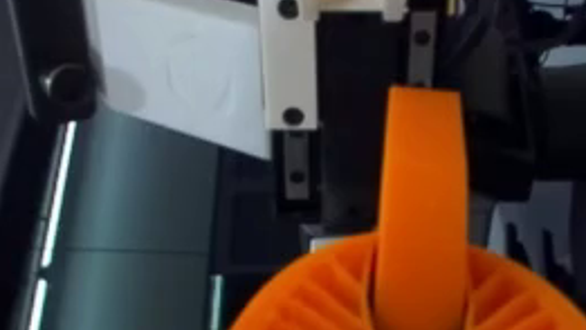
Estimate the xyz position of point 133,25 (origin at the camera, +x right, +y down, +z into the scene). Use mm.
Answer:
(-60, -53, 328)

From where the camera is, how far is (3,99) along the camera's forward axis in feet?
8.390

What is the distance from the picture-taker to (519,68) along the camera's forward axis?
39.5 cm

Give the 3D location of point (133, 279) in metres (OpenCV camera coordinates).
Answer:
(-0.741, 0.546, 3.980)

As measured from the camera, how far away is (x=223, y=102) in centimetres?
31.7

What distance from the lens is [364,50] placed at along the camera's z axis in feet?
0.892

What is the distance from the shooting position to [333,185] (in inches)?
11.72

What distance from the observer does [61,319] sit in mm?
3921

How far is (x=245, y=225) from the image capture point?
13.856 feet

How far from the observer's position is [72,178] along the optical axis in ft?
14.021

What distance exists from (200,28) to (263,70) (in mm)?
41

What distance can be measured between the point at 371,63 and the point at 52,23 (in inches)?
5.32

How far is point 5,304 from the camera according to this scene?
240.4 cm

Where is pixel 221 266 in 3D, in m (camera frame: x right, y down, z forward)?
(-0.345, 0.502, 4.105)
